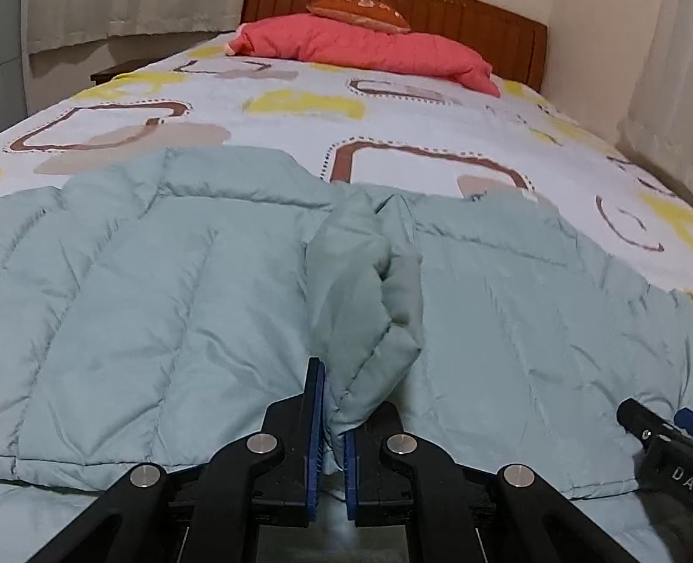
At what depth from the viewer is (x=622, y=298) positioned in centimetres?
23.9

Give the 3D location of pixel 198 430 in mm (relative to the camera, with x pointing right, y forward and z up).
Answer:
(-53, 119, -53)

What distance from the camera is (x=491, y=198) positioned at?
30.2 centimetres

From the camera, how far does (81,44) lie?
4.276 feet

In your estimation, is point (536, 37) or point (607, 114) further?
point (536, 37)

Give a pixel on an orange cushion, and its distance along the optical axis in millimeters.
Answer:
[358,9], 1039 millimeters

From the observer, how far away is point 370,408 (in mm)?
95

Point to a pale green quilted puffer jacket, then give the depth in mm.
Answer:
(103, 306), 158 mm

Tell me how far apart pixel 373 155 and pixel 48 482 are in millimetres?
393

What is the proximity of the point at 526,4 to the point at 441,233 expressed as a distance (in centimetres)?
179.3

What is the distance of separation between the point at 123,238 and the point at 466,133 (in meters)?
0.515

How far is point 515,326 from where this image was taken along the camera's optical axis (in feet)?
0.619

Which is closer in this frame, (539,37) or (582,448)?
(582,448)

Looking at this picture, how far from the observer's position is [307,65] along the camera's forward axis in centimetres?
91.0

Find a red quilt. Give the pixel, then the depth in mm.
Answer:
(364, 45), 1017 mm

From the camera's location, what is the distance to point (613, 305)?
0.225 metres

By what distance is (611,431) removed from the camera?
138 millimetres

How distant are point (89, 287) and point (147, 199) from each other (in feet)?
0.277

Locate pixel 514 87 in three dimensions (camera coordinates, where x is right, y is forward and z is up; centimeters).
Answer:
(71.0, 130.3, 81.1)

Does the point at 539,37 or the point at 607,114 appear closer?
the point at 607,114
